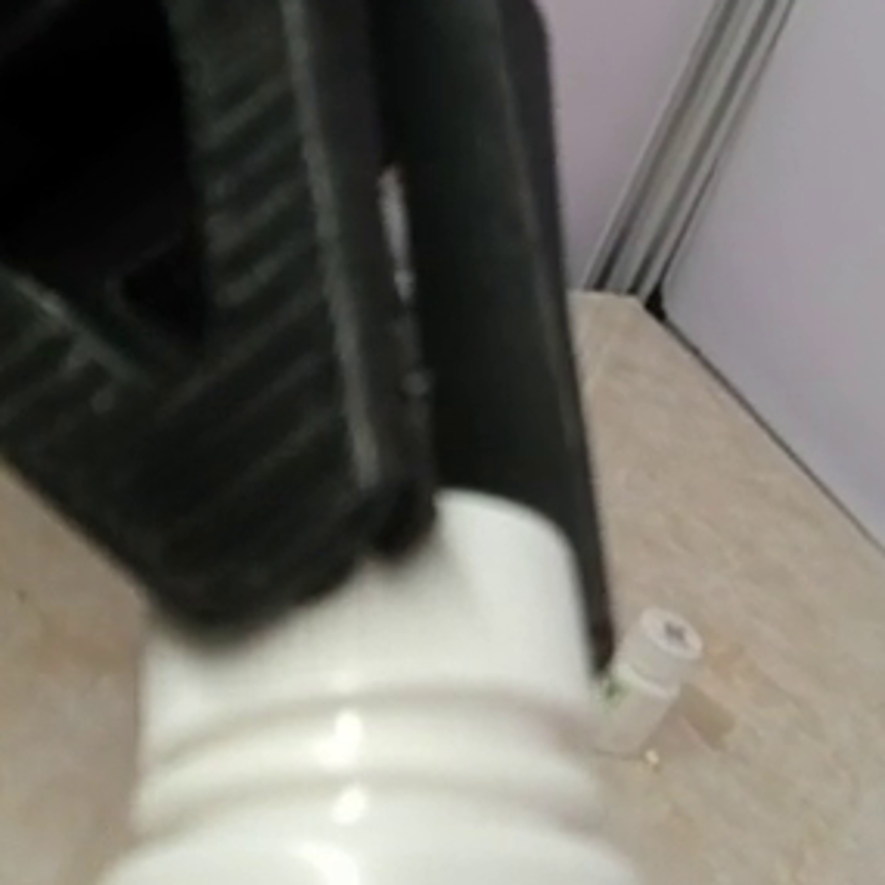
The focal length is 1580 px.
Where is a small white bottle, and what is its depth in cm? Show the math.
Pixel: (656, 656)
Opposite edges: (602, 752), (680, 618)
Size in pixels = √((680 - 602)² + (752 - 618)²) = 155 px
Actual size ≈ 5.6 cm
Depth = focal length · actual size / size in pixels = 1580 · 5.6 / 155 = 57.1 cm
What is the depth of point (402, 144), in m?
0.14
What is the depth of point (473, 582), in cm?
8.9
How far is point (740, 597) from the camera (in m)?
0.68
